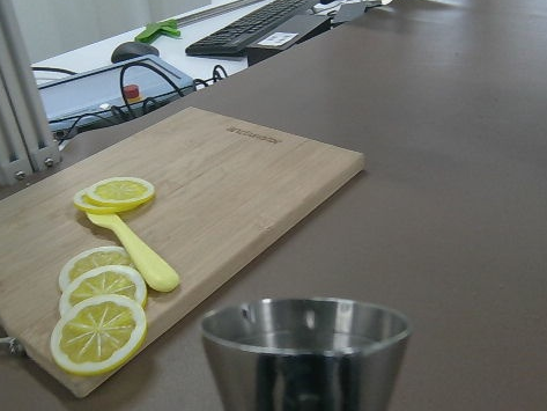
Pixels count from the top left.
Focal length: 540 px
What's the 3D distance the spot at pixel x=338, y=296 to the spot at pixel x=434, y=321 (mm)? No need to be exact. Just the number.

66

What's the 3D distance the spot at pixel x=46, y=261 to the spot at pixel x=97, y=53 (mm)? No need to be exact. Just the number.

974

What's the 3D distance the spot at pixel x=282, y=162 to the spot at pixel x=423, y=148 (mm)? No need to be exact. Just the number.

151

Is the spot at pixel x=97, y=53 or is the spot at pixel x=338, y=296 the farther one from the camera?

spot at pixel x=97, y=53

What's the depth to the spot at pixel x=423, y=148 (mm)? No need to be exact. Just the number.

554

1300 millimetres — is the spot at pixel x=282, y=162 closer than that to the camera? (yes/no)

Yes.

